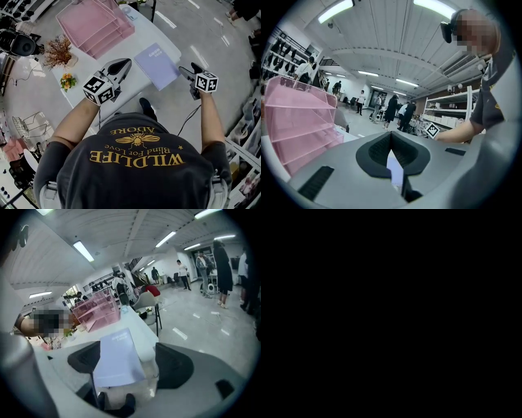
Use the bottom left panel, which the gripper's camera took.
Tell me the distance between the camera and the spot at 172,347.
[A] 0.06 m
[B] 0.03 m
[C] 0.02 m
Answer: [A] 0.06 m
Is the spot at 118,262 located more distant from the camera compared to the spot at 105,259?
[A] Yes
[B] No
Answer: [A] Yes
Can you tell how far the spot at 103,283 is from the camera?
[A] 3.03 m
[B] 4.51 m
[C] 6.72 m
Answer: [A] 3.03 m
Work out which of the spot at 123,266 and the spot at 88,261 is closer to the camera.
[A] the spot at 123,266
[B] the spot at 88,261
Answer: [B] the spot at 88,261
